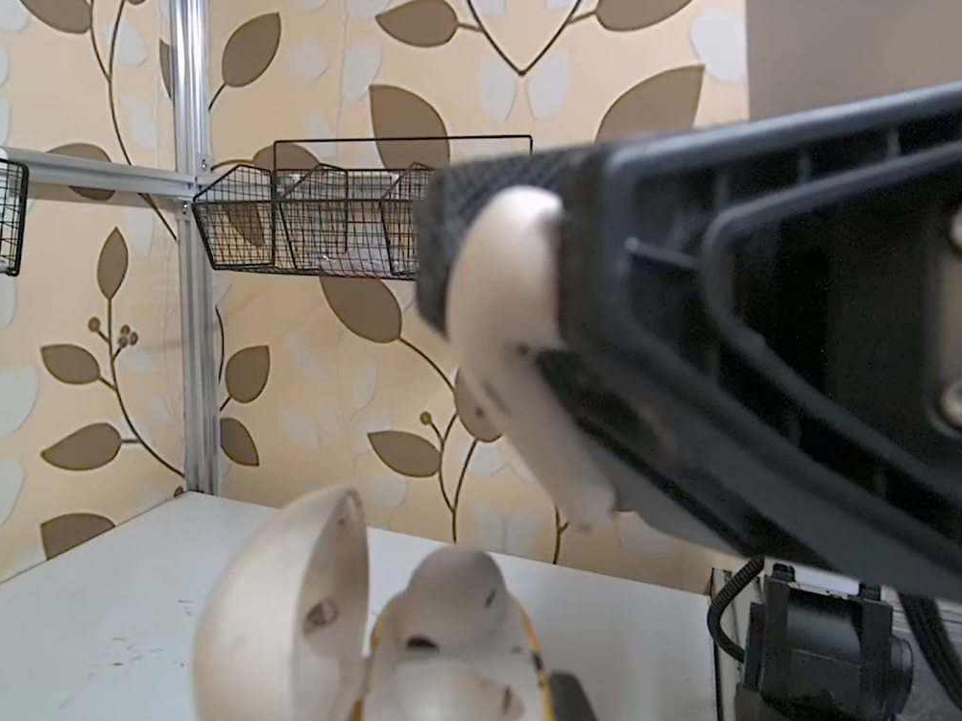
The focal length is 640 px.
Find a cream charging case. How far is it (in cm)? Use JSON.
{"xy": [443, 708], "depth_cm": 7.3}
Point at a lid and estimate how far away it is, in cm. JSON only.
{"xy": [276, 655], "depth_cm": 6.7}
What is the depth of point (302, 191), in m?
0.811
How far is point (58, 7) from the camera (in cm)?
72.8
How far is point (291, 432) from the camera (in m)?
0.942
